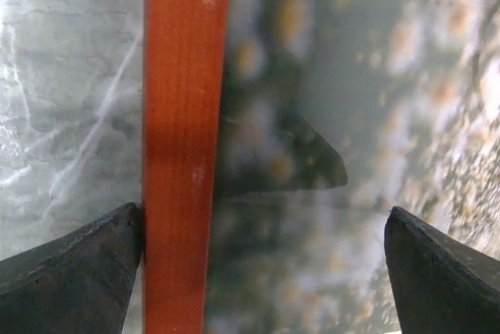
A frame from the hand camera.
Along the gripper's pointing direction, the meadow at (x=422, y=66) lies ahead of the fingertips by 4.5 cm.
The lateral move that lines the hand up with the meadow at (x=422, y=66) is 5.6 cm right.
